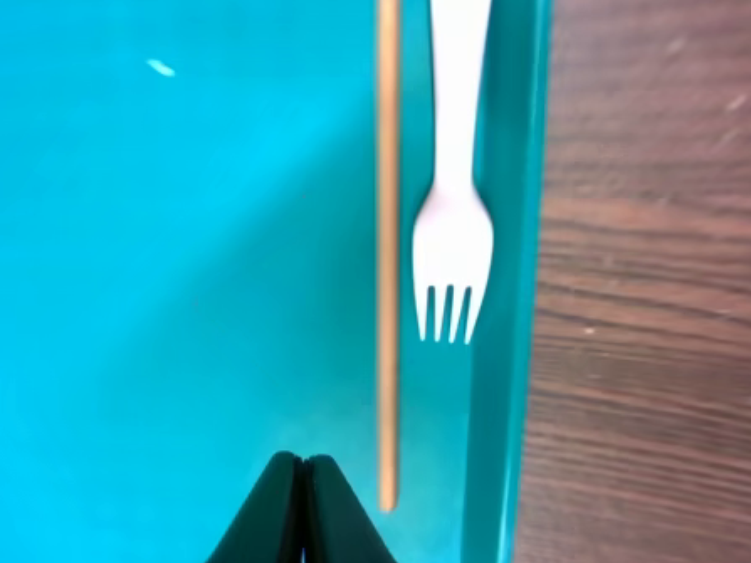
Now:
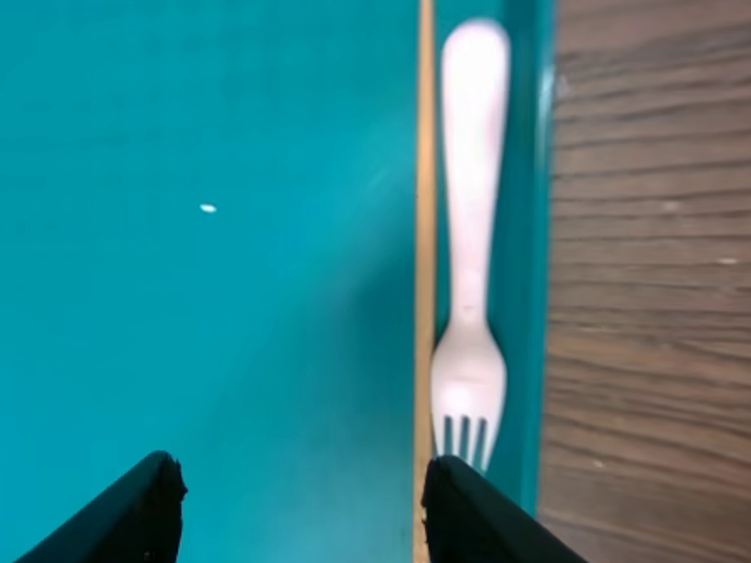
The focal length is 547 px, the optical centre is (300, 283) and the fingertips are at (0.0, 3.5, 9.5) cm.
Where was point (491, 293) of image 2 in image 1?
[480, 152]
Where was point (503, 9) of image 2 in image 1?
out of view
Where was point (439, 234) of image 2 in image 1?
[419, 87]
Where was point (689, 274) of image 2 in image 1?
[691, 122]
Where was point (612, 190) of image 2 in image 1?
[614, 31]
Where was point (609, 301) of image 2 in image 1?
[605, 157]
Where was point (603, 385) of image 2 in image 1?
[596, 247]
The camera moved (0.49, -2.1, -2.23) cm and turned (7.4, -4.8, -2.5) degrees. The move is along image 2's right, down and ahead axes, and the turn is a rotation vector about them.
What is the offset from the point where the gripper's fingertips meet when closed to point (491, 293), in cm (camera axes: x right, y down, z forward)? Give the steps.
Match in image 1: (480, 152)
Lens distortion: small
With the camera's turn undone = (480, 152) rotated by (-7.4, 4.8, 2.5) degrees = (532, 231)
Shift in y = 231 - 293 = -62 px
Pixels from centre = 231 - 283 = -52 px
Depth = (focal length * move down - pixels from centre * move ahead) / shift = (547 * (-2.1) - (-52) * (-2.23)) / (-62) = (-1148.7 - 115.96) / (-62) = -1264.66 / (-62) = 20.4 cm
Right of the camera = (x - centre x) * depth / focal length = (491 - 300) * 20.4 / 547 = 7.1 cm
Down from the camera = (y - centre y) * depth / focal length = (293 - 283) * 20.4 / 547 = 0.4 cm
From the fingertips = (right, down, depth) - fingertips = (7.1, 0.4, 20.4) - (0.0, 3.5, 9.5) = (7.1, -3.1, 10.9) cm
If I closed now, would that point be between the fingertips? no
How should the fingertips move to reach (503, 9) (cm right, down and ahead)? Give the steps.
Match in image 1: out of view, so can't triangulate
Depth by eye ≈ 18.7 cm
Right of the camera = (x - centre x) * depth / focal length = (503 - 300) * 18.7 / 547 = 6.9 cm
Down from the camera = (y - centre y) * depth / focal length = (9 - 283) * 18.7 / 547 = -9.4 cm
From the fingertips = (right, down, depth) - fingertips = (6.9, -9.4, 18.7) - (0.0, 3.5, 9.5) = (6.9, -12.9, 9.2) cm
If I closed now, would that point be between the fingertips? no
